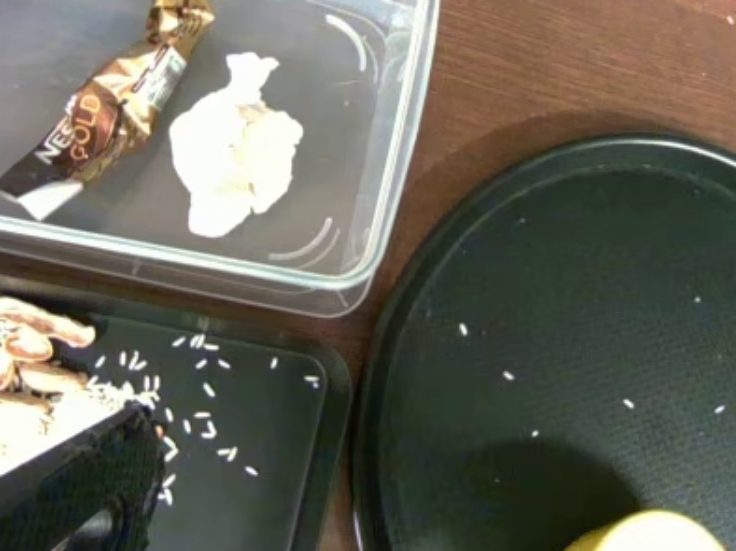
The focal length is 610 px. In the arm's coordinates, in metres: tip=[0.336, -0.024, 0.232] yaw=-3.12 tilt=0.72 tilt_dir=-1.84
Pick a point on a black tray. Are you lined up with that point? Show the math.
Black tray: pixel (649, 282)
Going straight down, the gripper lands at: (346, 384)
Offset right in the image: about 0.182 m
Offset up in the image: about 0.062 m
Image right, in the arm's axes = (cos(yaw), sin(yaw)) = (cos(-3.12), sin(-3.12)) = (-1.000, -0.022)
Image up, in the arm's axes = (-sin(yaw), cos(yaw)) = (0.022, -1.000)
Move = offset right * image right + offset up * image up = 0.182 * (-1.000, -0.022) + 0.062 * (0.022, -1.000) = (-0.181, -0.066) m
Goal = tip + move = (0.336, -0.024) + (-0.181, -0.066) = (0.155, -0.090) m
Distance to move = sqrt((-0.181)^2 + (-0.066)^2) = 0.193 m
Lined up (within 0.02 m)? 0.193 >= 0.02, so no
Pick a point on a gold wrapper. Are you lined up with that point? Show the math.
Gold wrapper: pixel (105, 127)
Going straight down, the gripper lands at: (346, 384)
Offset right in the image: about -0.124 m
Offset up in the image: about 0.120 m
Image right, in the arm's axes = (cos(yaw), sin(yaw)) = (cos(-3.12), sin(-3.12)) = (-1.000, -0.022)
Image up, in the arm's axes = (-sin(yaw), cos(yaw)) = (0.022, -1.000)
Move = offset right * image right + offset up * image up = -0.124 * (-1.000, -0.022) + 0.120 * (0.022, -1.000) = (0.127, -0.117) m
Goal = tip + move = (0.336, -0.024) + (0.127, -0.117) = (0.463, -0.141) m
Distance to move = sqrt(0.127^2 + (-0.117)^2) = 0.173 m
Lined up (within 0.02 m)? 0.173 >= 0.02, so no
